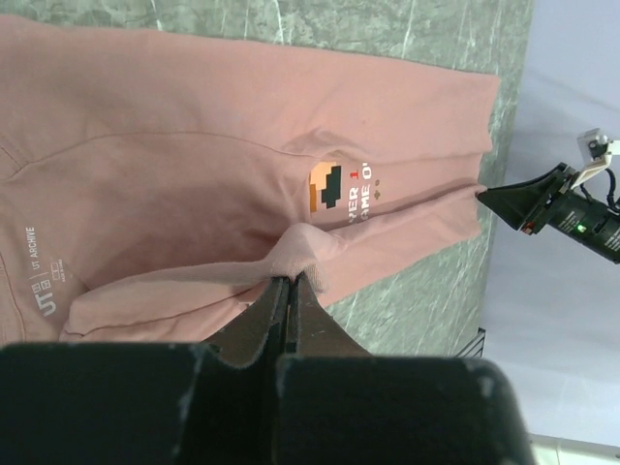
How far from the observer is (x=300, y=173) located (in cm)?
32.3

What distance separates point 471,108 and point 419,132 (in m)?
0.135

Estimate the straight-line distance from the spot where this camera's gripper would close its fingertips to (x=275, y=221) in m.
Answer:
0.179

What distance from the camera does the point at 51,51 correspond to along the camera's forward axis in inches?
7.77

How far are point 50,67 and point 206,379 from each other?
22.9cm

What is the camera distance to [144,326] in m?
0.249

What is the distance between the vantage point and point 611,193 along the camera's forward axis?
0.525 meters

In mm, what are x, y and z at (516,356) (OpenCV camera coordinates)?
(452, 263, 815)

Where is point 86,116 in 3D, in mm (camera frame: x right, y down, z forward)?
(-128, -68, 216)

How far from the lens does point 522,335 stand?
2.599 feet

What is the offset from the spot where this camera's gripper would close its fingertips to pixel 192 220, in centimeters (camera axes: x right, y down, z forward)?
(-7.9, -2.8, 12.8)

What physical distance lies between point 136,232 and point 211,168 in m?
0.070

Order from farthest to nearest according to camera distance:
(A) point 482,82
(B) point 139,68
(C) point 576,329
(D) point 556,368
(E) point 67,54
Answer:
(D) point 556,368 > (C) point 576,329 > (A) point 482,82 > (B) point 139,68 > (E) point 67,54

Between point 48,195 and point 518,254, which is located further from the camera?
point 518,254

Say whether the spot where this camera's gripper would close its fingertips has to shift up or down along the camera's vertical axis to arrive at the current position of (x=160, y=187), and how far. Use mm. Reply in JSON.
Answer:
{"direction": "up", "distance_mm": 50}

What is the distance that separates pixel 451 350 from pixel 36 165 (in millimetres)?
736

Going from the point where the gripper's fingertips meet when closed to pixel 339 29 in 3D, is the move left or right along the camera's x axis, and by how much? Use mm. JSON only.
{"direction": "right", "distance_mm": 33}

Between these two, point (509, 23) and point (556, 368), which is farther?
point (556, 368)

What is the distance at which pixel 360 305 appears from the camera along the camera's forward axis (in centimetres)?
46.8

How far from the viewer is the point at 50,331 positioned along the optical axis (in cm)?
23.1

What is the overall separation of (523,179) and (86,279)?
2.396 ft

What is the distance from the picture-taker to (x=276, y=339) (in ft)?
0.273

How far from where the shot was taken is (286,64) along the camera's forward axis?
0.978ft

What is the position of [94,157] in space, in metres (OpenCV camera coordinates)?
(-0.128, -0.046, 0.224)

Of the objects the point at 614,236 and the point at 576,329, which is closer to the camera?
the point at 614,236

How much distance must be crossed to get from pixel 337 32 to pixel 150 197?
0.218 metres

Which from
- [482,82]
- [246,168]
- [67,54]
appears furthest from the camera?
[482,82]
